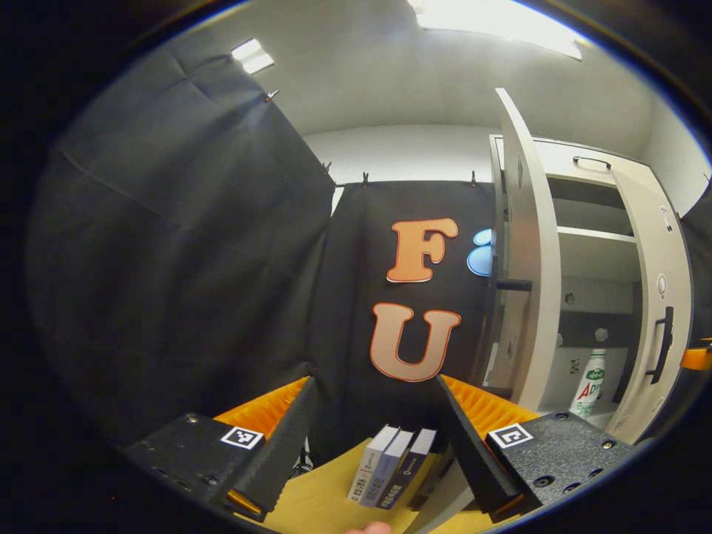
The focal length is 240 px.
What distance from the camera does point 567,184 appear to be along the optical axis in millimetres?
347

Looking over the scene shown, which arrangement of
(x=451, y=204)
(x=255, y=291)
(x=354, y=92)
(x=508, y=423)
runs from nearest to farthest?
1. (x=508, y=423)
2. (x=255, y=291)
3. (x=451, y=204)
4. (x=354, y=92)

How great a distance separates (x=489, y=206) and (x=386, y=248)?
49.1 centimetres

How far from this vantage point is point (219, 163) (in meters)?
0.448

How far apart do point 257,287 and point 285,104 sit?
78.14 inches

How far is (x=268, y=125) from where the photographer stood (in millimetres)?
581

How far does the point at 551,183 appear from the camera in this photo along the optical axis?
374mm

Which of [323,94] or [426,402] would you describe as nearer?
[426,402]

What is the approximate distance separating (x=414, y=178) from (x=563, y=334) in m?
1.042

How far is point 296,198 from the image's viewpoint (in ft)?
2.647

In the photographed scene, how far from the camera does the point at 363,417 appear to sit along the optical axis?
0.753 meters

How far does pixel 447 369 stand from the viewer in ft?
2.260

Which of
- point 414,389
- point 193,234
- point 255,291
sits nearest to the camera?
point 193,234

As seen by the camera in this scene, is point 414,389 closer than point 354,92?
Yes

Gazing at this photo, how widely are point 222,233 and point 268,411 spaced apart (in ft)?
1.701

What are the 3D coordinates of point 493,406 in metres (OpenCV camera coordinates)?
(0.067, 0.080, 0.085)

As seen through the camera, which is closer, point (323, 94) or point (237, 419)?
point (237, 419)

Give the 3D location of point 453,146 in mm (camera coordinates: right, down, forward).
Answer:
(632, -927, 1303)

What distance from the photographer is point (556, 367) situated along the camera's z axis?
405mm

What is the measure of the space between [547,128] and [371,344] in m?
2.260

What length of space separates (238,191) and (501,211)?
1.990ft

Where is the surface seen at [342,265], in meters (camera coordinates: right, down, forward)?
(-0.057, -0.009, 0.973)

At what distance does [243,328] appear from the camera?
22.31 inches
